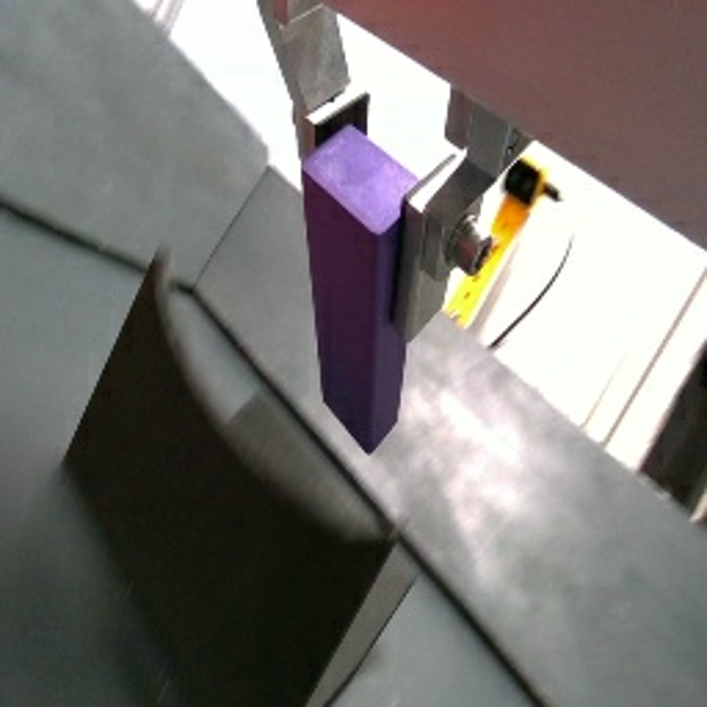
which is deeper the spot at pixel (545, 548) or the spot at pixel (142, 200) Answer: The spot at pixel (142, 200).
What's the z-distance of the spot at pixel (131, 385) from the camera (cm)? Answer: 16.2 centimeters.
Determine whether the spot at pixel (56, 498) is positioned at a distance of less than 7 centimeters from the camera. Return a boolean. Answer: False
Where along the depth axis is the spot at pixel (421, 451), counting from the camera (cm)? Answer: 38.0 centimeters.
